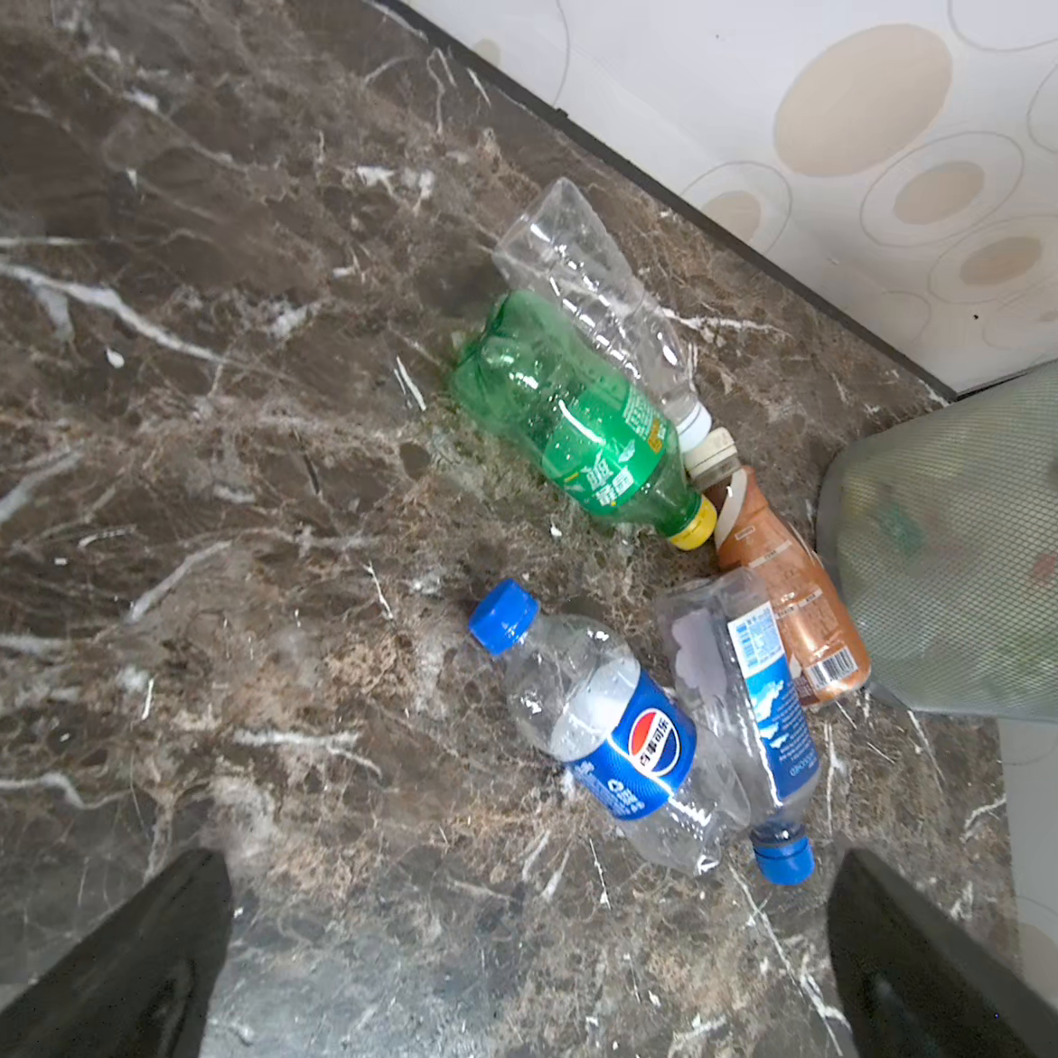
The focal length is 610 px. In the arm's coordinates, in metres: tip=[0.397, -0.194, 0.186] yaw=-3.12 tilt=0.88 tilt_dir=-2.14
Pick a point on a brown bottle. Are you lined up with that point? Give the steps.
Brown bottle: at (760, 544)
Going straight down, the gripper lands at: (265, 776)
Error right in the image ≈ 0.255 m
Error up in the image ≈ 0.108 m
Image right, in the arm's axes = (cos(yaw), sin(yaw)) = (cos(-3.12), sin(-3.12)) = (-1.000, -0.022)
Image up, in the arm's axes = (-sin(yaw), cos(yaw)) = (0.022, -1.000)
Move = error right × image right + error up × image up = 0.255 × (-1.000, -0.022) + 0.108 × (0.022, -1.000) = (-0.253, -0.114) m
Target = tip + move = (0.397, -0.194) + (-0.253, -0.114) = (0.144, -0.308) m
Distance to move = √((-0.253)² + (-0.114)²) = 0.277 m
Lined up (within 0.02 m)? 0.277 ≥ 0.02, so no
